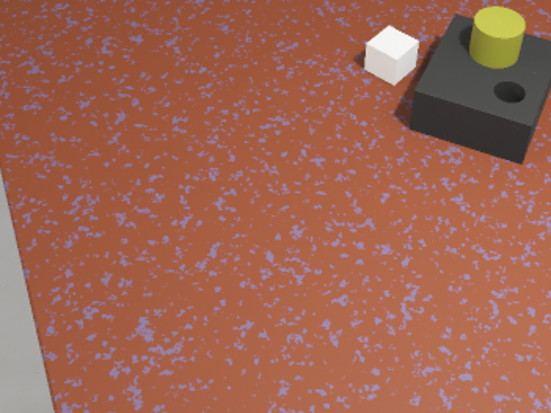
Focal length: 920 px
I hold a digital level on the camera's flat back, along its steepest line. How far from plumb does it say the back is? roughly 49 deg
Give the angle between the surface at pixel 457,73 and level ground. roughly 0 deg
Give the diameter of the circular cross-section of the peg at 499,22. roughly 40 mm
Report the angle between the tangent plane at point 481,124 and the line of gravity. roughly 0 deg
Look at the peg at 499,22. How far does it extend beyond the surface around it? roughly 31 mm
